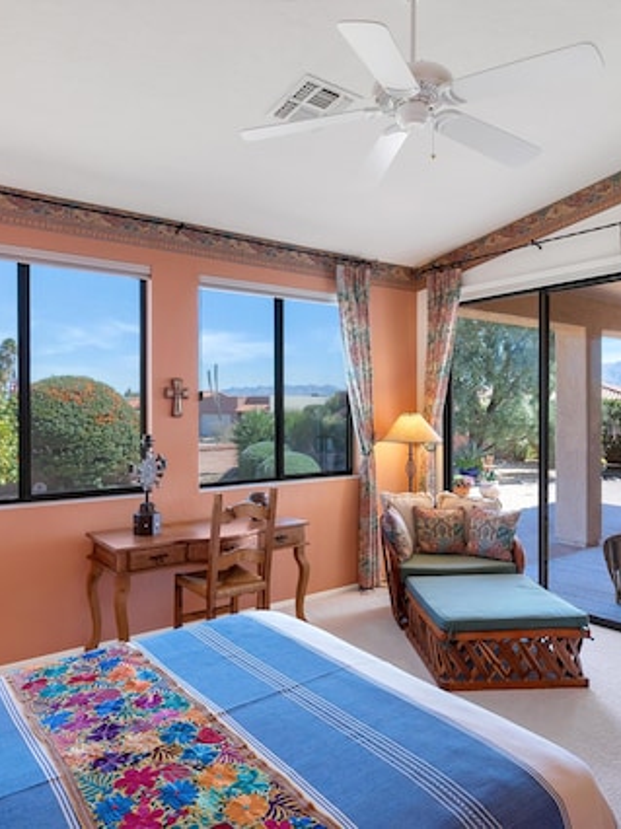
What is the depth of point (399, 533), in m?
4.07
